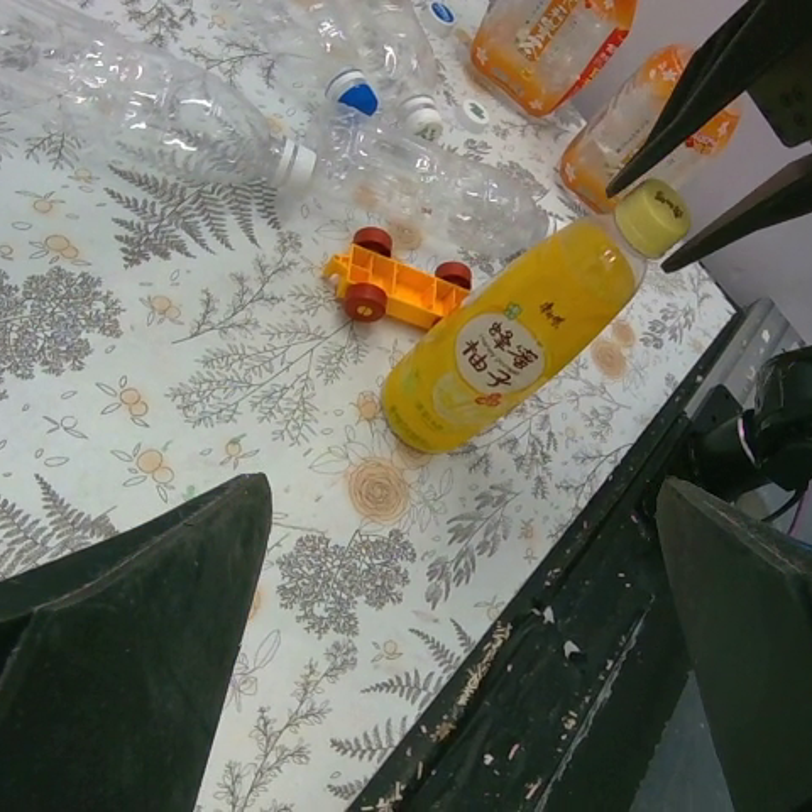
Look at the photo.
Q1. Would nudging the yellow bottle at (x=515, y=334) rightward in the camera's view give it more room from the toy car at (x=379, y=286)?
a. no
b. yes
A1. b

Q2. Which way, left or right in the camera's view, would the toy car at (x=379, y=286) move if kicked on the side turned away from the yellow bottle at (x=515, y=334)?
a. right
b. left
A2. a

